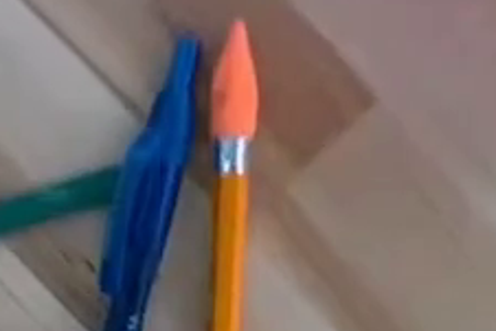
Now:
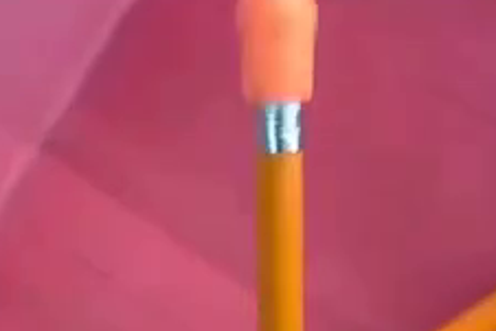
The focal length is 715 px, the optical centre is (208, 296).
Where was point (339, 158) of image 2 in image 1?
out of view
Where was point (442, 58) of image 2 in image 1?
out of view
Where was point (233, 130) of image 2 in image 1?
out of view
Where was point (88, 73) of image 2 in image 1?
out of view
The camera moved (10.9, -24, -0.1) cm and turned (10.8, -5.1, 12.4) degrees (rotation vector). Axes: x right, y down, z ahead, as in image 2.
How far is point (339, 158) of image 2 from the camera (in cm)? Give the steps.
Match in image 1: out of view, so can't triangulate
Depth ≈ 15.5 cm
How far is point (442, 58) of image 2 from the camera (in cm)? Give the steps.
Match in image 1: out of view, so can't triangulate
Depth ≈ 15.2 cm
